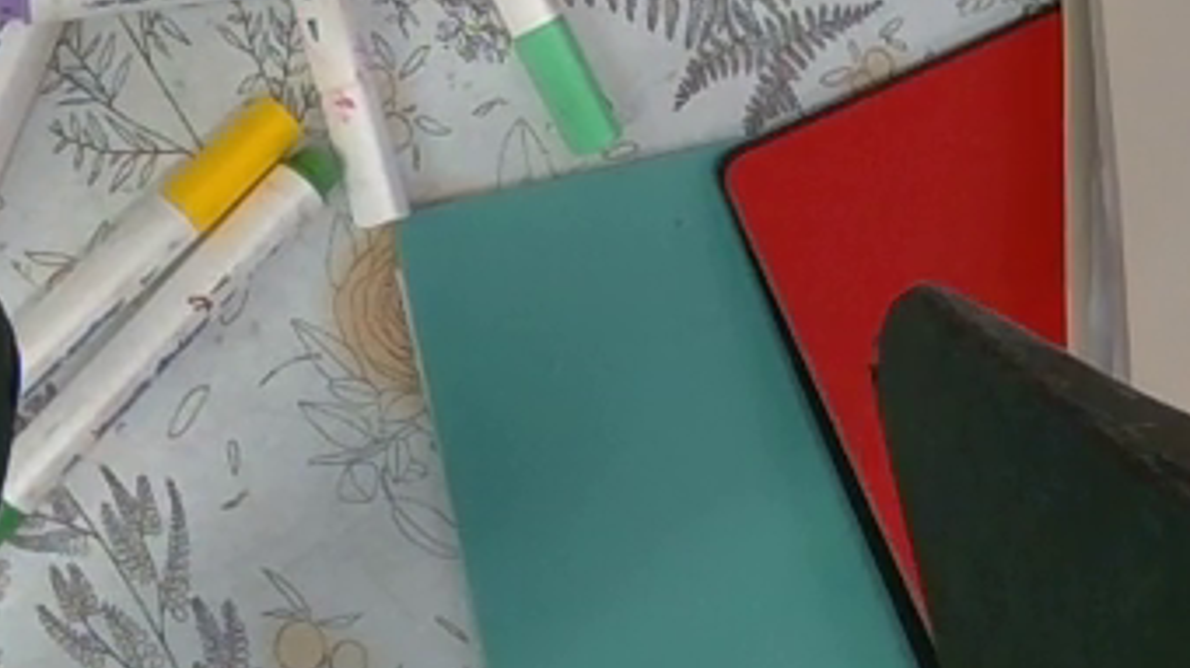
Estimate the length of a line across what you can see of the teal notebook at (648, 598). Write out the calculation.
Real span ≈ 9.2 cm
Edge pixels: (482, 642), (865, 542)
Apparent span = √((865 − 482)² + (642 − 542)²) = 396 px
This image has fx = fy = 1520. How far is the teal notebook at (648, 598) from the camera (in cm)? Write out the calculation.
Depth = focal length × real span ÷ apparent span = 1520 × 9.2 ÷ 396 = 35.3 cm
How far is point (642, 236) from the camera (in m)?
0.341
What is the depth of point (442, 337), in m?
0.327
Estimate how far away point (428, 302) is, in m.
0.326
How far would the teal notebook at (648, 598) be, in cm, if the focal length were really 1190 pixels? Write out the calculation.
Depth = focal length × real span ÷ apparent span = 1190 × 9.2 ÷ 396 = 27.6 cm
